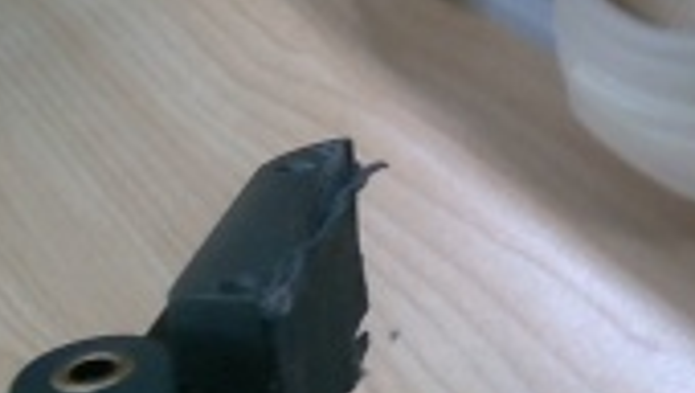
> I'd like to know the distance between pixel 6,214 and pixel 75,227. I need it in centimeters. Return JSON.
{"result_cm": 3.1}
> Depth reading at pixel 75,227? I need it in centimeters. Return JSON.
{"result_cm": 29.7}
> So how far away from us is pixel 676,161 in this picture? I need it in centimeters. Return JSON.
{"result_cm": 18.0}
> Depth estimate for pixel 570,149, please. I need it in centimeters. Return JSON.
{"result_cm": 23.8}
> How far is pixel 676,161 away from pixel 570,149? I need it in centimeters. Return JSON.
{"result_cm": 5.9}
